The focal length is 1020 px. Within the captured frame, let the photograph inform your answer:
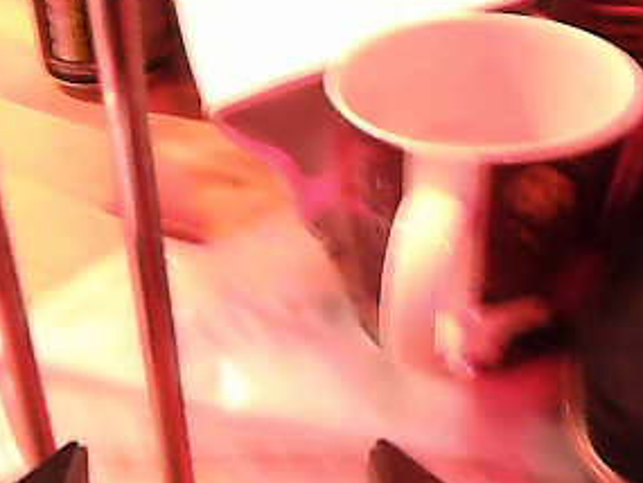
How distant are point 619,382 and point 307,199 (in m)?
0.14

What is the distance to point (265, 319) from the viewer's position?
31.8 centimetres

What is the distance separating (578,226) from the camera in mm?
273

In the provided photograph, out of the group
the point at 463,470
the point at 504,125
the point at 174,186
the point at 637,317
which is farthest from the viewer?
the point at 174,186

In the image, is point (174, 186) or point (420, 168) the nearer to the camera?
point (420, 168)

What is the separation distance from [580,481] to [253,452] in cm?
8.3

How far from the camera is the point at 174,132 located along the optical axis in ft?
1.40

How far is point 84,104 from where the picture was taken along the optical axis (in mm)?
446

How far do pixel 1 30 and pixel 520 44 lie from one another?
12.22 inches

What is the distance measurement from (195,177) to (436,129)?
0.12 m

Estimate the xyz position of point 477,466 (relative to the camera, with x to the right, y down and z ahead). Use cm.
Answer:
(4.0, 5.8, 27.0)

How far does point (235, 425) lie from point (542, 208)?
100mm

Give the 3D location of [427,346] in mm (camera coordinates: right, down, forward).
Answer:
(26, 26, 255)

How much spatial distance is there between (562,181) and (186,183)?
0.565 ft

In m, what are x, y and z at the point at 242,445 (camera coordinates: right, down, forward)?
(-0.021, 0.056, 0.276)

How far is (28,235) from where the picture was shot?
0.36 metres

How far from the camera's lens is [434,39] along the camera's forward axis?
30.7 cm

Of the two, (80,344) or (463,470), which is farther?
(80,344)

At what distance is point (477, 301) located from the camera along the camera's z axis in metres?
0.28

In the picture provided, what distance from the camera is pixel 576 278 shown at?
285 mm

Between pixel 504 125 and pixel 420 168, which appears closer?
pixel 420 168

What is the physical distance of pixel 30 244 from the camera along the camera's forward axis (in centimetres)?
35.7

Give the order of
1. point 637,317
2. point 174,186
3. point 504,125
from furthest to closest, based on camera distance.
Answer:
point 174,186 → point 504,125 → point 637,317
